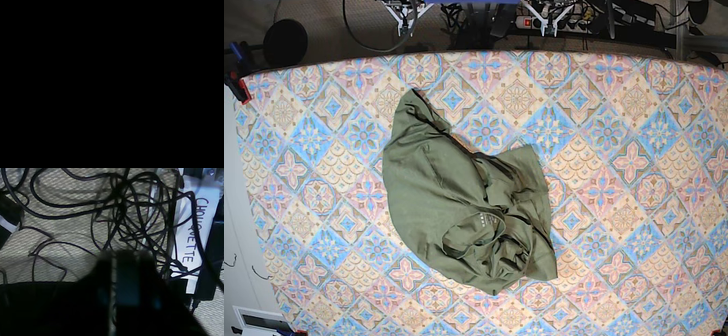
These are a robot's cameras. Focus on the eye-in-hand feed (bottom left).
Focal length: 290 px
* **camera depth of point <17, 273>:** 0.70 metres
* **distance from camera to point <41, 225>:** 0.66 metres
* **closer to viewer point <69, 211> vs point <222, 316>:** point <69, 211>
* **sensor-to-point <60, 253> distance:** 0.68 metres
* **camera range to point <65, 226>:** 0.66 metres
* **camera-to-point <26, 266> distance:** 0.70 metres
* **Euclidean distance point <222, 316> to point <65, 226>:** 0.46 metres
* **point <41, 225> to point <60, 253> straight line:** 0.07 metres
